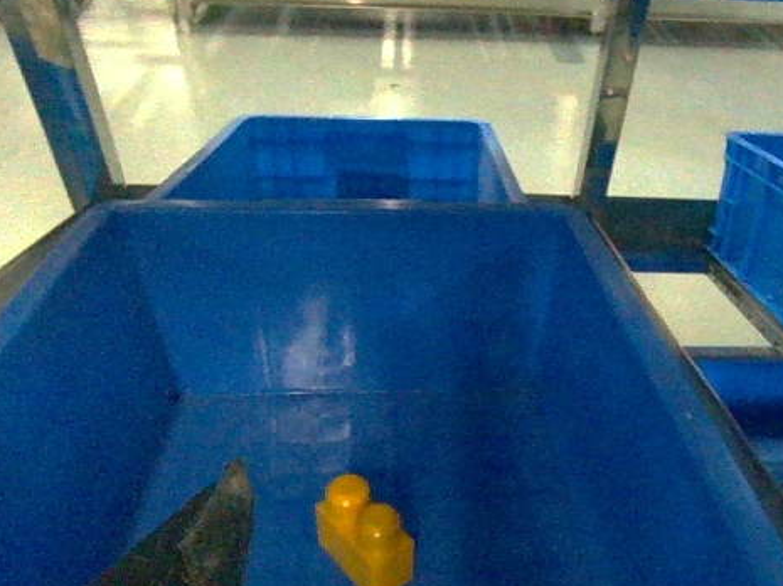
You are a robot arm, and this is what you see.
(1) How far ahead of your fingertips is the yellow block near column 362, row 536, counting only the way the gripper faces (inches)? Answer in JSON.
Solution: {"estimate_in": 8.5}
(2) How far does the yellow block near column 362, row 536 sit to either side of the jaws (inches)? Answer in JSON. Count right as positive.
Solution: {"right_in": -2.6}
